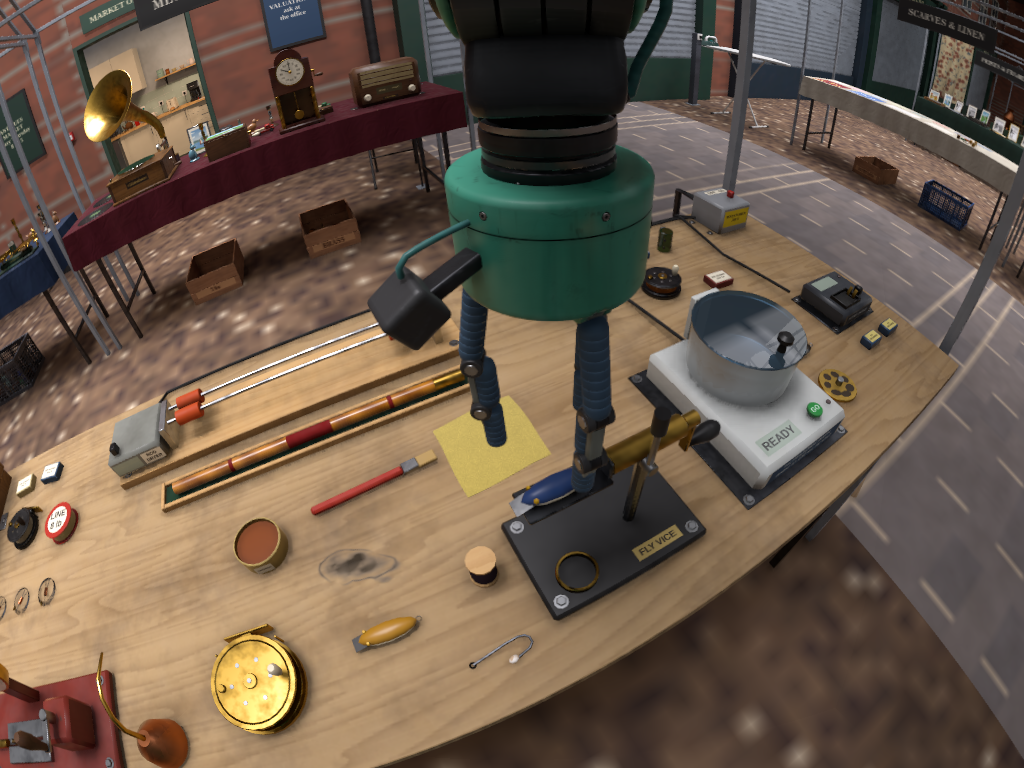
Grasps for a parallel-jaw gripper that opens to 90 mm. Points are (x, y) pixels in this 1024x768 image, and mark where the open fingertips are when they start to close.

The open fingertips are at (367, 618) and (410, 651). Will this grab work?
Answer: Yes

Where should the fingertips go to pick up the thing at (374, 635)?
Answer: [[378, 618], [391, 652]]

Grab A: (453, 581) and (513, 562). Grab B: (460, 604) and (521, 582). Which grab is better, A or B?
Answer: A

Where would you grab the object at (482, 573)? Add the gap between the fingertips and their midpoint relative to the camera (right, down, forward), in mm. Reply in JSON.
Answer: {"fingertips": [[460, 578], [506, 564]], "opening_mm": 52, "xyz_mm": [-30, 199, 482]}

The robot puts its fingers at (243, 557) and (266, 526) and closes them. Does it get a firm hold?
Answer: No

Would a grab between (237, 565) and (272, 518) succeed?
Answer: Yes

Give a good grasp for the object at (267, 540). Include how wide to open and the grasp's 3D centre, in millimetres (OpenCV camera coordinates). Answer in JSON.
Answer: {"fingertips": [[240, 573], [286, 523]], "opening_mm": 88, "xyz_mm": [-306, 202, 512]}

